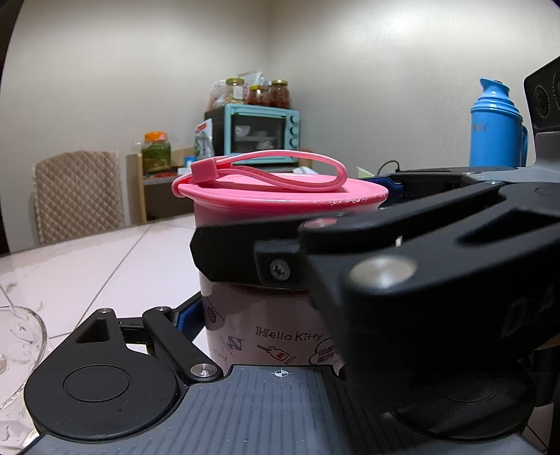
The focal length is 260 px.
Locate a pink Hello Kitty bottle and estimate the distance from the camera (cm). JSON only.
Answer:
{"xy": [266, 336], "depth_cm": 9.2}

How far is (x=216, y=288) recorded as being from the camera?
0.323 feet

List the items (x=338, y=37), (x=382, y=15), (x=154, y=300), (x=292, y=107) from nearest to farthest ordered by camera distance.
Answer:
(x=154, y=300) < (x=382, y=15) < (x=338, y=37) < (x=292, y=107)

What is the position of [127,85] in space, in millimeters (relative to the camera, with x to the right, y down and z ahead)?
(-758, -718, 977)

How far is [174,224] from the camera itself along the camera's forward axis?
0.55 m

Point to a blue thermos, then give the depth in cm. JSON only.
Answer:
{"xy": [497, 130], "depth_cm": 34.3}

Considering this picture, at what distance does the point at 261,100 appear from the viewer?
121.1 centimetres

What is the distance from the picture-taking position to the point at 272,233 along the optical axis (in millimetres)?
75

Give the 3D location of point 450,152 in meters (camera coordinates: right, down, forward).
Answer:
(0.650, -0.304, 0.830)

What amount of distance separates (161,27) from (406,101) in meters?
1.28

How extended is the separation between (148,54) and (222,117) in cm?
57.5

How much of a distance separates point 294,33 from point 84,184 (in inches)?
54.55

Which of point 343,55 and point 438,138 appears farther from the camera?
point 343,55

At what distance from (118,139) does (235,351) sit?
130.4 cm

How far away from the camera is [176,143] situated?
4.035 ft

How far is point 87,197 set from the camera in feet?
2.92

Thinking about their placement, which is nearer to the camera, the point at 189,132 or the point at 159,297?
the point at 159,297

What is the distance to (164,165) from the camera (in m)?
1.09

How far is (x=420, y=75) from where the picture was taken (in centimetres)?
83.2
